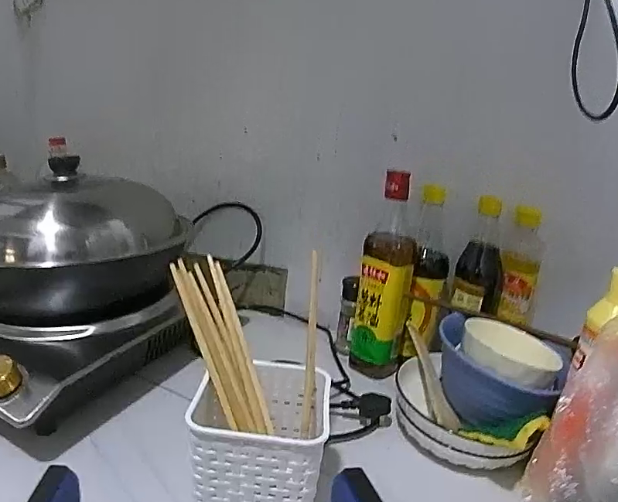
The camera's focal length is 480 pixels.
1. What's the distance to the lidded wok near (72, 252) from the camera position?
45.5 cm
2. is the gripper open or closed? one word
open
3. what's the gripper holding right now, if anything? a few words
nothing
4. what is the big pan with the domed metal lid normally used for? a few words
cooking food
